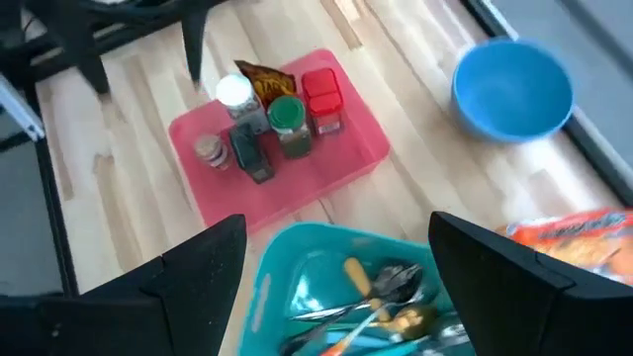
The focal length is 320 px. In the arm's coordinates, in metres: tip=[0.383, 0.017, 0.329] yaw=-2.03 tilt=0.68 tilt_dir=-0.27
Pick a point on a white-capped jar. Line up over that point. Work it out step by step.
White-capped jar: at (234, 94)
Going straight down, the gripper lands at: (361, 266)
Offset right in the picture ~ -0.145 m
Offset up in the picture ~ 0.201 m
Picture right, in the arm's axes = (cos(yaw), sin(yaw)) = (cos(-2.03), sin(-2.03)) = (-0.443, -0.896)
Picture up, in the arm's axes = (-sin(yaw), cos(yaw)) = (0.896, -0.443)
Move = offset right * picture right + offset up * picture up = -0.145 * (-0.443, -0.896) + 0.201 * (0.896, -0.443) = (0.244, 0.041) m
Goal = tip + move = (0.383, 0.017) + (0.244, 0.041) = (0.627, 0.058) m
Length of the move = sqrt(0.244**2 + 0.041**2) = 0.247 m
Lined up before the move (within 0.02 m)? 0.247 >= 0.02, so no
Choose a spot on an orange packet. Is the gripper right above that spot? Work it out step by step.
Orange packet: at (573, 235)
Going straight down, the gripper lands at: (361, 266)
Offset right in the picture ~ 0.221 m
Offset up in the picture ~ 0.027 m
Picture right, in the arm's axes = (cos(yaw), sin(yaw)) = (cos(-2.03), sin(-2.03)) = (-0.443, -0.896)
Picture up, in the arm's axes = (-sin(yaw), cos(yaw)) = (0.896, -0.443)
Move = offset right * picture right + offset up * picture up = 0.221 * (-0.443, -0.896) + 0.027 * (0.896, -0.443) = (-0.074, -0.210) m
Goal = tip + move = (0.383, 0.017) + (-0.074, -0.210) = (0.309, -0.193) m
Length of the move = sqrt((-0.074)**2 + (-0.210)**2) = 0.223 m
Lined up (within 0.02 m)? 0.223 >= 0.02, so no
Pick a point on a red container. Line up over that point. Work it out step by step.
Red container: at (321, 96)
Going straight down, the gripper lands at: (361, 266)
Offset right in the picture ~ -0.041 m
Offset up in the picture ~ 0.209 m
Picture right, in the arm's axes = (cos(yaw), sin(yaw)) = (cos(-2.03), sin(-2.03)) = (-0.443, -0.896)
Picture up, in the arm's axes = (-sin(yaw), cos(yaw)) = (0.896, -0.443)
Move = offset right * picture right + offset up * picture up = -0.041 * (-0.443, -0.896) + 0.209 * (0.896, -0.443) = (0.205, -0.056) m
Goal = tip + move = (0.383, 0.017) + (0.205, -0.056) = (0.588, -0.039) m
Length of the move = sqrt(0.205**2 + (-0.056)**2) = 0.213 m
Lined up before the move (within 0.02 m)? 0.213 >= 0.02, so no
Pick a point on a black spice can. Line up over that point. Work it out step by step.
Black spice can: at (253, 156)
Going straight down, the gripper lands at: (361, 266)
Offset right in the picture ~ -0.127 m
Offset up in the picture ~ 0.130 m
Picture right, in the arm's axes = (cos(yaw), sin(yaw)) = (cos(-2.03), sin(-2.03)) = (-0.443, -0.896)
Picture up, in the arm's axes = (-sin(yaw), cos(yaw)) = (0.896, -0.443)
Move = offset right * picture right + offset up * picture up = -0.127 * (-0.443, -0.896) + 0.130 * (0.896, -0.443) = (0.173, 0.056) m
Goal = tip + move = (0.383, 0.017) + (0.173, 0.056) = (0.556, 0.073) m
Length of the move = sqrt(0.173**2 + 0.056**2) = 0.182 m
Lined up before the move (within 0.02 m)? 0.182 >= 0.02, so no
